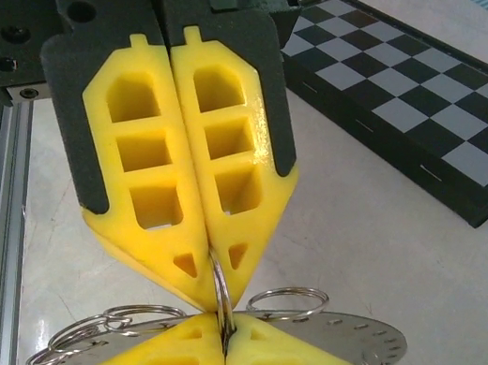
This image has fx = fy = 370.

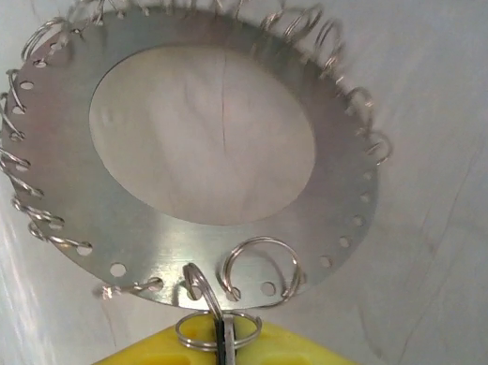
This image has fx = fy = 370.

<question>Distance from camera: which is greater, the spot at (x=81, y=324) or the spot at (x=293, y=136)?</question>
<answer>spot at (x=293, y=136)</answer>
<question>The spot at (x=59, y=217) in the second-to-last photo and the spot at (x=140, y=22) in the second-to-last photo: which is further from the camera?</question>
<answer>spot at (x=59, y=217) in the second-to-last photo</answer>
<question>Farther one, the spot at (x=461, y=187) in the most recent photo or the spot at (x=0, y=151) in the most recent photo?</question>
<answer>spot at (x=461, y=187) in the most recent photo</answer>
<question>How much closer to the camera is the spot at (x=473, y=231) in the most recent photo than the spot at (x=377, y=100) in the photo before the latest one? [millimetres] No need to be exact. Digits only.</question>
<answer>208</answer>
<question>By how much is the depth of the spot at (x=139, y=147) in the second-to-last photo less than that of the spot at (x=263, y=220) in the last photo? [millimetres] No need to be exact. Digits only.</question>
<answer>79</answer>
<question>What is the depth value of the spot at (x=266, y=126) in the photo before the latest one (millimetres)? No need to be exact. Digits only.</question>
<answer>89</answer>
